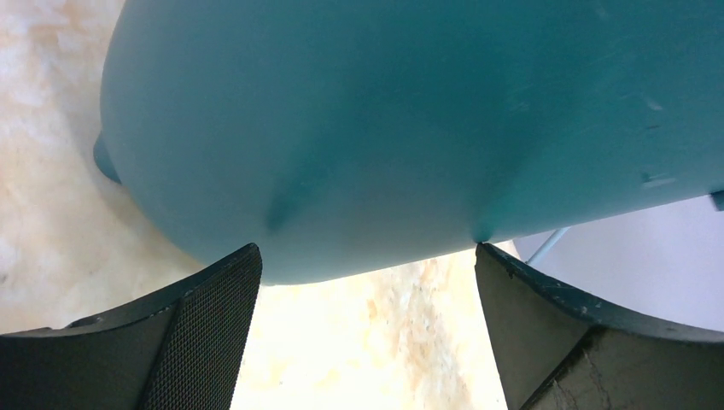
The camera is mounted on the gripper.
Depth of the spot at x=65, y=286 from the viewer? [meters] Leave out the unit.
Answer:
0.179
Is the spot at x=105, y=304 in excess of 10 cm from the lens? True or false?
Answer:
true
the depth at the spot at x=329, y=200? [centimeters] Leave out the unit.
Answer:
12.8
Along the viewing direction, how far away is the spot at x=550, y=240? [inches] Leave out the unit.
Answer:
25.8
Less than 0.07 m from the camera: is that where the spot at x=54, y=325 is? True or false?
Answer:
false
